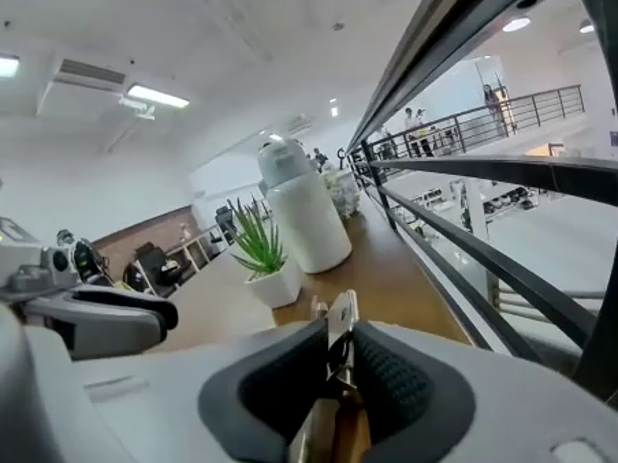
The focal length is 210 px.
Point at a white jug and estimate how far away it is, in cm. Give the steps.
Position in the image: (304, 206)
Edge pixels: (273, 141), (329, 268)
Size in the image = √((329 − 273)² + (268 − 141)²) = 139 px
Physical size ≈ 17.2 cm
Distance = focal length × physical size ÷ size in the image = 210 × 17.2 ÷ 139 = 26.0 cm
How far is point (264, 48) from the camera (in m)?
2.847
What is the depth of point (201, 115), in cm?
362.7
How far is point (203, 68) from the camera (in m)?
2.705
